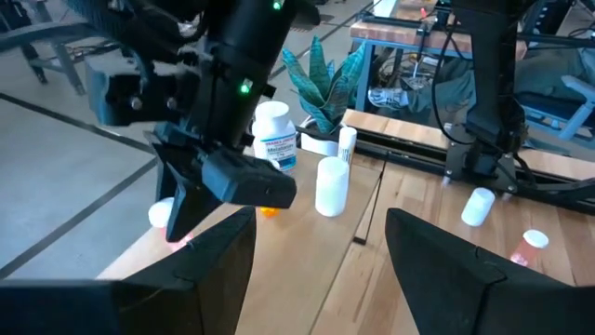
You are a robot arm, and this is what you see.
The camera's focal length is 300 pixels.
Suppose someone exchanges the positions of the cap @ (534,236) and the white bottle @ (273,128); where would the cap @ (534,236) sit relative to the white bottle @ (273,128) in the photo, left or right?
left
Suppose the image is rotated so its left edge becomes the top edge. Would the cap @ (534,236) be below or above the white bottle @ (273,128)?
below
